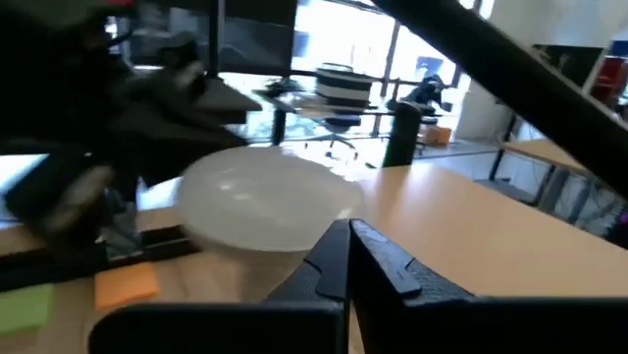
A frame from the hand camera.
Would the surface at (x=548, y=244) be more than 35 centimetres from the camera in this shot?
Options: Yes | No
-> Yes
What is the direct line distance between the surface at (x=548, y=244) and the surface at (x=239, y=160)?
Options: 51.3 centimetres | 161.0 centimetres | 90.9 centimetres | 28.9 centimetres
-> 90.9 centimetres
Which one is more distant from the lens: the surface at (x=236, y=95) or the surface at (x=446, y=264)?
Options: the surface at (x=446, y=264) | the surface at (x=236, y=95)
-> the surface at (x=236, y=95)
I'd like the distance from the camera to the surface at (x=239, y=160).
Options: 8.8 centimetres | 17.3 centimetres | 12.4 centimetres
-> 17.3 centimetres
nearer the camera? the surface at (x=232, y=106) or the surface at (x=304, y=89)
Options: the surface at (x=232, y=106) | the surface at (x=304, y=89)
-> the surface at (x=232, y=106)
How far from the camera would you say the surface at (x=43, y=211) is?
Options: 53.4 centimetres | 16.1 centimetres | 97.3 centimetres | 29.4 centimetres
-> 16.1 centimetres
